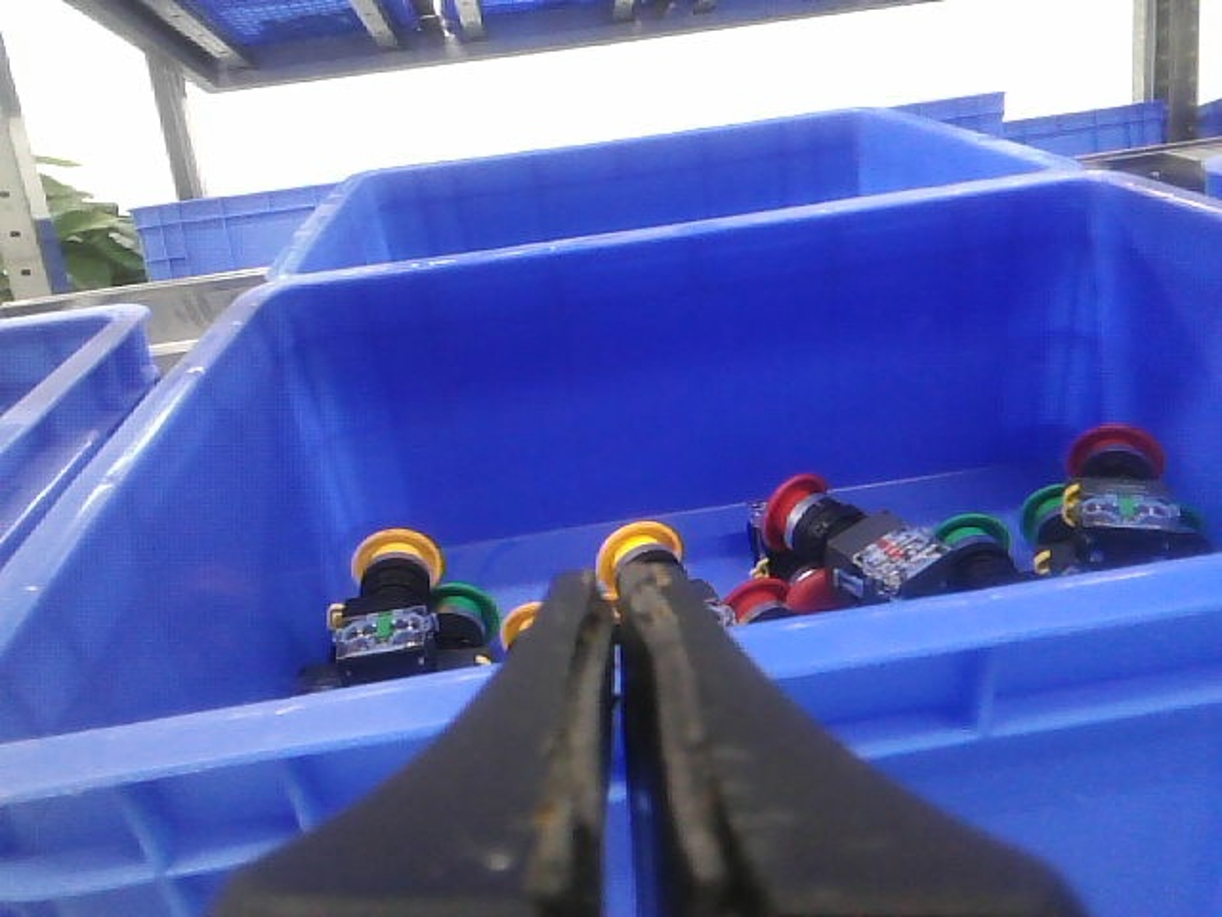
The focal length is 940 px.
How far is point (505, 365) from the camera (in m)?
0.472
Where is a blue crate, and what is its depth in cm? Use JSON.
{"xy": [417, 211], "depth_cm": 72.1}
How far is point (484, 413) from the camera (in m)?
0.481
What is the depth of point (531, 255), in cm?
45.2
